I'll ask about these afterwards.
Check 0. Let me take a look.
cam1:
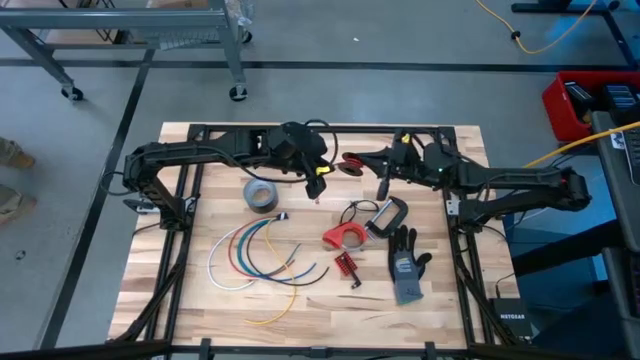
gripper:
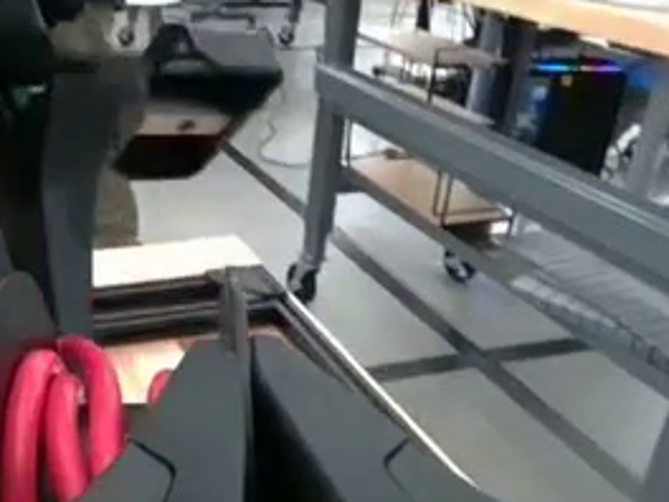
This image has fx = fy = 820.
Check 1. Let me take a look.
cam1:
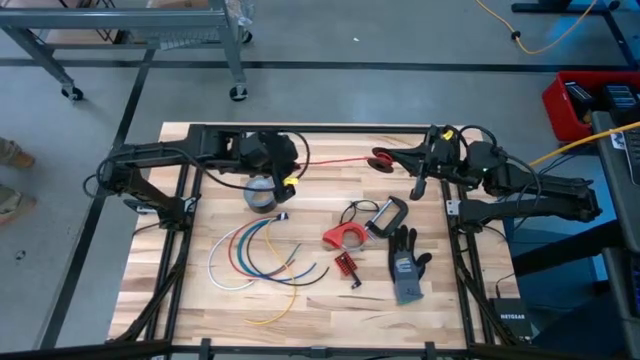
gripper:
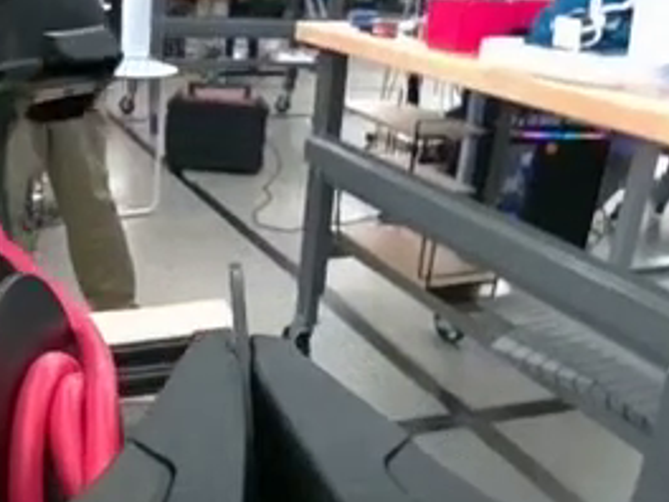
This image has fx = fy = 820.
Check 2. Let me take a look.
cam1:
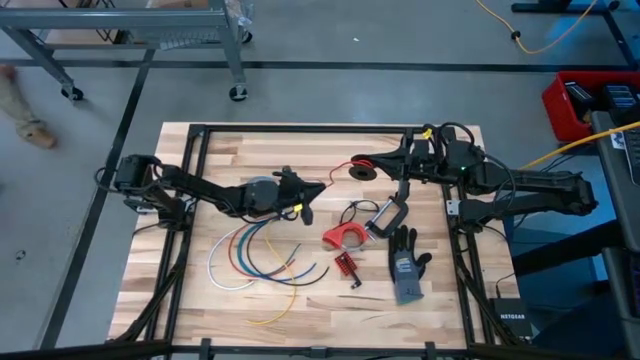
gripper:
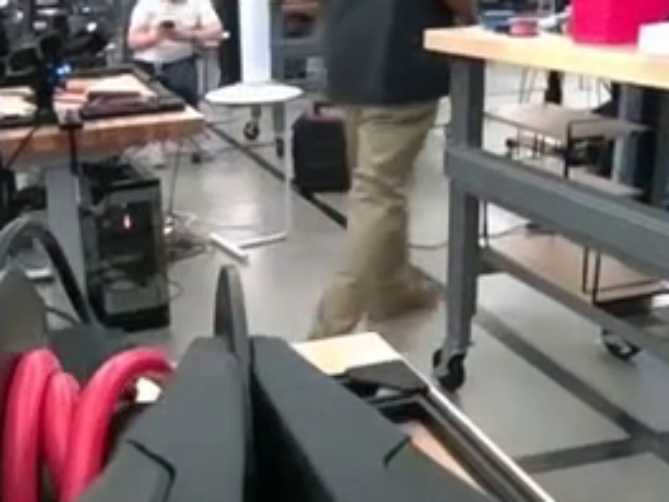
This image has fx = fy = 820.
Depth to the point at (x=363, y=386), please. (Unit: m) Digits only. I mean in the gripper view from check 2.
0.81
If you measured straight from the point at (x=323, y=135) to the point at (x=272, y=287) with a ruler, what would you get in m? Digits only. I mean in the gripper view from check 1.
0.91
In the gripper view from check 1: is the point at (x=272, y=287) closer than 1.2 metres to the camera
No.
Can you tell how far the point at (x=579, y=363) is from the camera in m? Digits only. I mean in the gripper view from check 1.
1.67
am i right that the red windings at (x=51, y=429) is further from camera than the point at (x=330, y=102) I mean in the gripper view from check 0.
No.
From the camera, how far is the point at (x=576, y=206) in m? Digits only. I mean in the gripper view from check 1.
3.49
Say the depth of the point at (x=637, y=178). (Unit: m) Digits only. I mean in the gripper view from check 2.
2.17
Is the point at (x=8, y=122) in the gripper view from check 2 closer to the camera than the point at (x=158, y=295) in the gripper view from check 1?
Yes.
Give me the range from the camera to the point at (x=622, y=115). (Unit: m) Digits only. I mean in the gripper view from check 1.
1.32
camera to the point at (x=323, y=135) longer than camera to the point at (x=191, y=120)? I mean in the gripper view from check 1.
No.
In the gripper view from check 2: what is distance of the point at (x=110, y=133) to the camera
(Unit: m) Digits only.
2.19
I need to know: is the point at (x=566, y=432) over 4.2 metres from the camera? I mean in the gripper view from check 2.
No.
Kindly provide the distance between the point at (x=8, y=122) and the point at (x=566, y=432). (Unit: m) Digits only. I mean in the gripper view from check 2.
1.72
